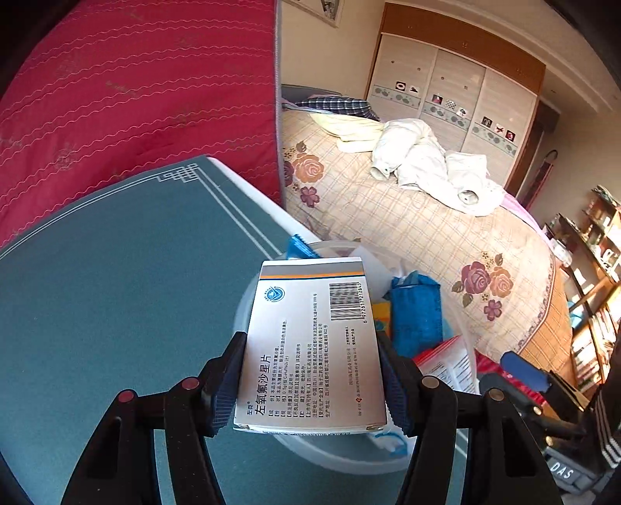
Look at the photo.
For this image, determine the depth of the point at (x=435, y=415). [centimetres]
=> 5.6
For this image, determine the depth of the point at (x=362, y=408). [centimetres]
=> 8.4
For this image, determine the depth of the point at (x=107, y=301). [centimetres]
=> 18.4
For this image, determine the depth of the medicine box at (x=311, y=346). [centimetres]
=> 10.5
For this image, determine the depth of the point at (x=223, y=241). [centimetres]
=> 27.6
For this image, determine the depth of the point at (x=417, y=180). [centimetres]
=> 80.9
